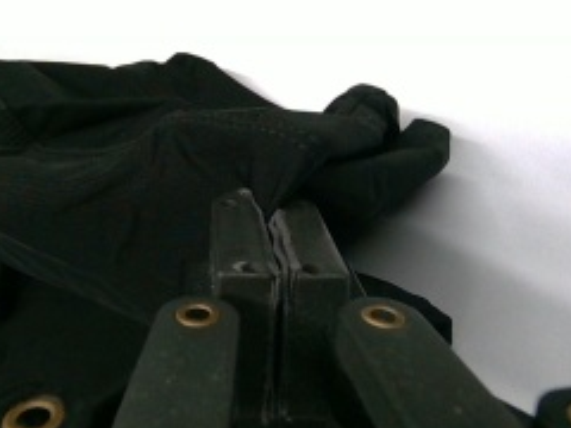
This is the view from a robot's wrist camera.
Query: is the surface at column 460, row 296 more distant from the lens than the surface at column 279, row 286
Reply YES or NO.
Result: YES.
Query: How far is the surface at column 450, row 39 from me, looking through this camera? A rough figure will do. Tell me briefly.
Result: The surface at column 450, row 39 sits about 9 in away.
Query: From the camera, how far is the surface at column 393, row 24? A rough figure will do. Tell me briefly.
Result: Depth: 9 in.
Query: What's the range from the camera to the surface at column 472, row 146? A rough figure will do. Tell me briefly.
Result: Somewhere near 7 in.
Query: Distance from the surface at column 450, row 39 to the surface at column 460, row 296? A rough figure will do. Tell me briefly.
Result: Best guess: 4 in.
Query: For the surface at column 222, row 353 and the surface at column 503, row 41, whose distance to the camera is larger? Tell me briefly.
Result: The surface at column 503, row 41, by depth.
Query: The surface at column 393, row 24 and the surface at column 222, row 353: distance? A rough figure will do. Tell me briefly.
Result: The distance is about 8 in.
